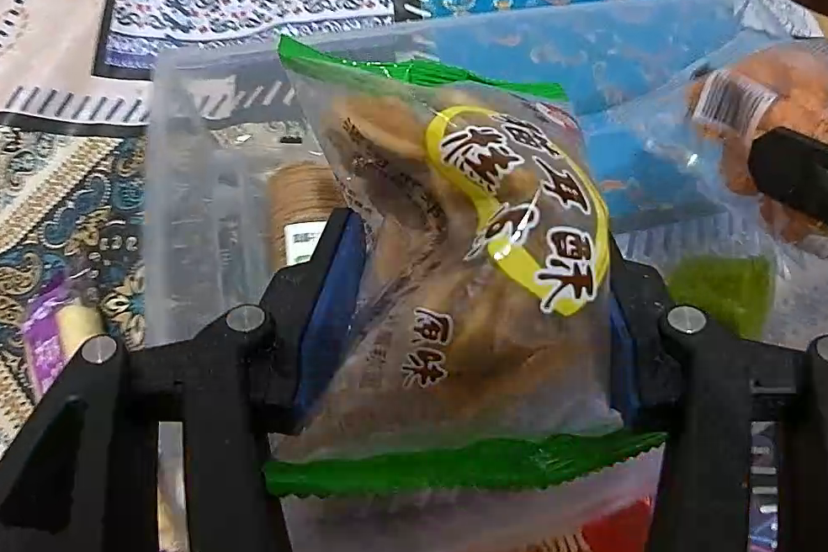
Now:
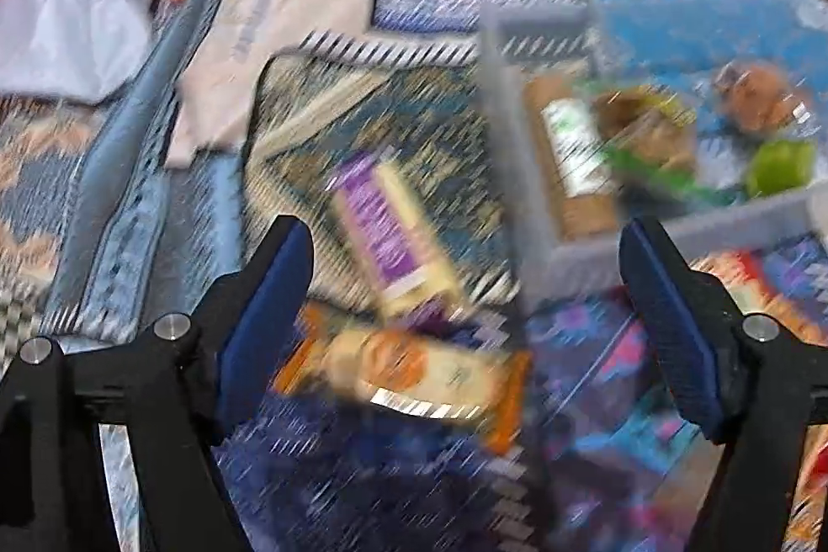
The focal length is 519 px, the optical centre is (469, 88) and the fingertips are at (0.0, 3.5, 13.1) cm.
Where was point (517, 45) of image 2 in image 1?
[266, 93]
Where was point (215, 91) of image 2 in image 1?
out of view
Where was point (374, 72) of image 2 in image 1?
[92, 144]
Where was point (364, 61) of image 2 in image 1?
[84, 125]
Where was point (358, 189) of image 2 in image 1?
[39, 349]
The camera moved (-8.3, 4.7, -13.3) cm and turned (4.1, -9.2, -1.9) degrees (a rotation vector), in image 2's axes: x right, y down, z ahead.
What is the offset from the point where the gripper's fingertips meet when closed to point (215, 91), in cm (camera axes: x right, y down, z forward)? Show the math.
In image 1: out of view, so can't triangulate
Depth ≈ 33.0 cm
Right of the camera ≈ -17.7 cm
Down from the camera ≈ 0.2 cm
Offset = (right, down, depth) - fingertips = (-17.7, 0.2, 33.0) - (0.0, 3.5, 13.1) = (-17.7, -3.3, 19.9) cm
If I closed now, would that point be between the fingertips? no
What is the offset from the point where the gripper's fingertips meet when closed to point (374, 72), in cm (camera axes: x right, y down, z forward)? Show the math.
In image 1: (92, 144)
Lens distortion: too large to triangulate
Depth ≈ 36.8 cm
Right of the camera ≈ -6.9 cm
Down from the camera ≈ -1.1 cm
Offset = (right, down, depth) - fingertips = (-6.9, -1.1, 36.8) - (0.0, 3.5, 13.1) = (-6.9, -4.6, 23.7) cm
If I closed now, would that point be between the fingertips? no
